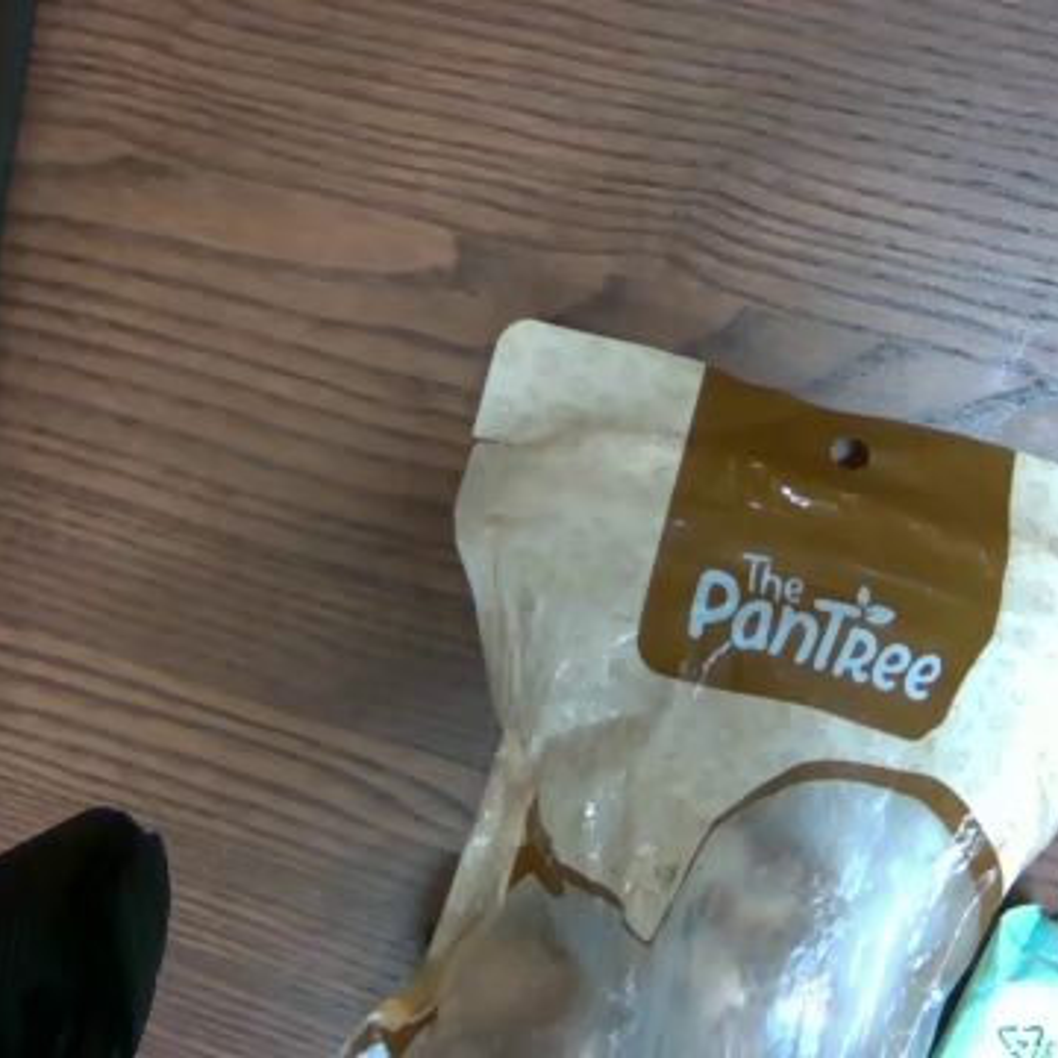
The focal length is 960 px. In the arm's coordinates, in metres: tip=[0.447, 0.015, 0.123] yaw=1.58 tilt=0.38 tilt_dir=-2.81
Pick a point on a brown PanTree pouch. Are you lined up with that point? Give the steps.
Brown PanTree pouch: pixel (827, 612)
Spot straight below the gripper: (658, 669)
Gap right in the picture ≈ 0.031 m
Gap up in the picture ≈ 0.011 m
Picture right, in the arm's axes = (cos(yaw), sin(yaw)) = (cos(1.58), sin(1.58)) = (-0.009, 1.000)
Picture up, in the arm's axes = (-sin(yaw), cos(yaw)) = (-1.000, -0.009)
Move = gap right · picture right + gap up · picture up = 0.031 · (-0.009, 1.000) + 0.011 · (-1.000, -0.009) = (-0.011, 0.031) m
Goal = tip + move = (0.447, 0.015) + (-0.011, 0.031) = (0.436, 0.046) m
Distance to move = √((-0.011)² + 0.031²) = 0.033 m
Lined up (within 0.02 m)? 0.033 ≥ 0.02, so no
